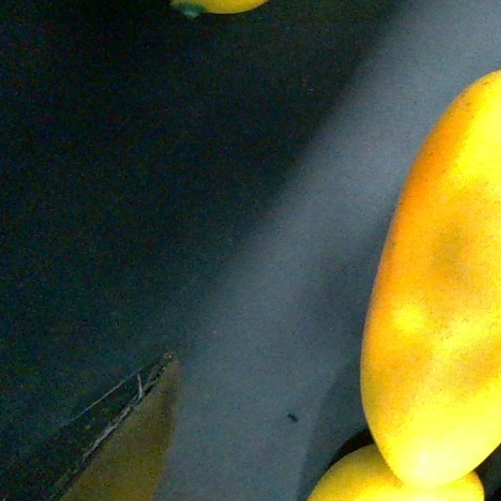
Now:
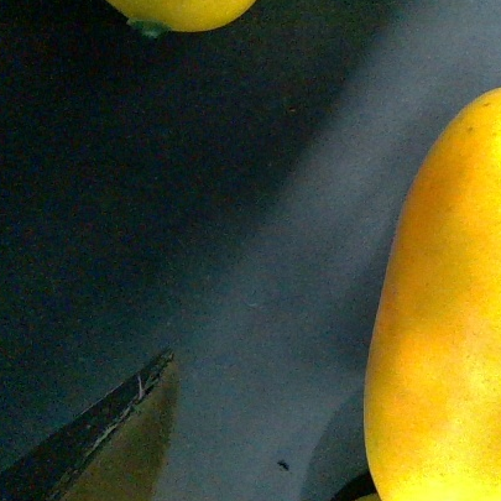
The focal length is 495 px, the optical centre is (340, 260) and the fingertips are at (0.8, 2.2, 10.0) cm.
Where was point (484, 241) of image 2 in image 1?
[471, 200]
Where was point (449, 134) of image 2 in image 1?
[449, 110]
